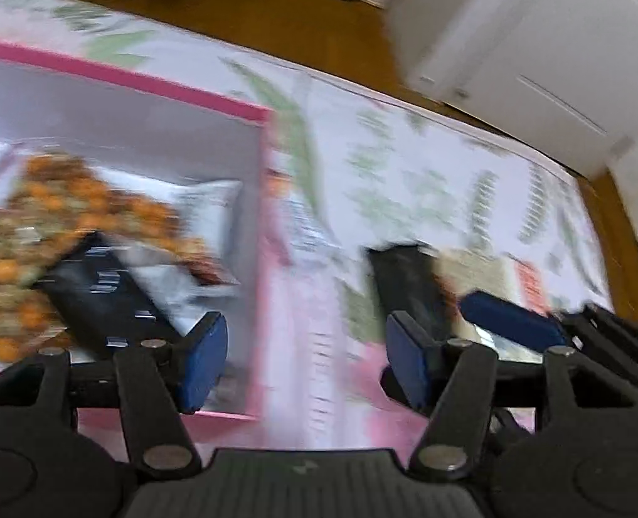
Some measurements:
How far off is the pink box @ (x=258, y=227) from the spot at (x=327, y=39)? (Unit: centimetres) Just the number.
127.7

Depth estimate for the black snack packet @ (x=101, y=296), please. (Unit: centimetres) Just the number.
23.7

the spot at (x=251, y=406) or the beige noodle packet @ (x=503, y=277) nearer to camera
spot at (x=251, y=406)

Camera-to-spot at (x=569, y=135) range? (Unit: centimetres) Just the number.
155.5

